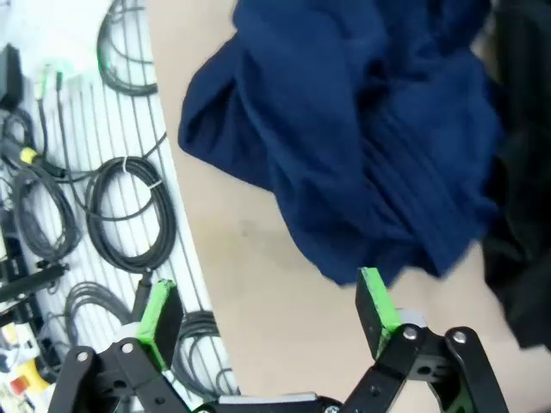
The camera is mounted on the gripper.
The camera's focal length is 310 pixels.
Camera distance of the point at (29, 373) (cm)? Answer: Around 47.4 centimeters
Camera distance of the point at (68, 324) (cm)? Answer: Around 53.2 centimeters
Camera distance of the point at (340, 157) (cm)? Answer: Around 15.7 centimeters
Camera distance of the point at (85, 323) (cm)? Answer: Around 51.8 centimeters
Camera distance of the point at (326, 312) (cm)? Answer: Around 25.6 centimeters
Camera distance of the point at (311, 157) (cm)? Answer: Around 16.5 centimeters
